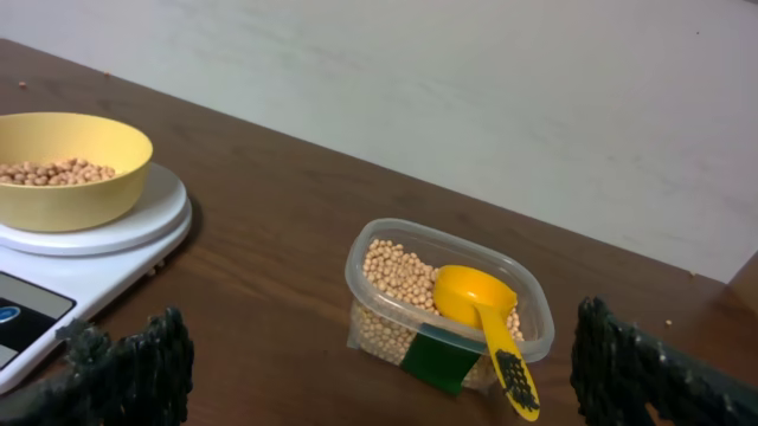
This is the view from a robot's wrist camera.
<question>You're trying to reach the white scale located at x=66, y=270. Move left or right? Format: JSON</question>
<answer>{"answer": "left"}</answer>
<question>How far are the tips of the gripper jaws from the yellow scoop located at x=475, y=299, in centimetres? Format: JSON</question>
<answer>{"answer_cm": 21.3}</answer>
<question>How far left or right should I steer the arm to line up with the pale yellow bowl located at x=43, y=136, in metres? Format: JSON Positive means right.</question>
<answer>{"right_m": -0.273}</answer>
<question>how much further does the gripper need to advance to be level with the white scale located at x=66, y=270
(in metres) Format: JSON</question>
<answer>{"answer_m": 0.149}</answer>
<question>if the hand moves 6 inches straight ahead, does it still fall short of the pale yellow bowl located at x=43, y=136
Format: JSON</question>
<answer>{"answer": true}</answer>
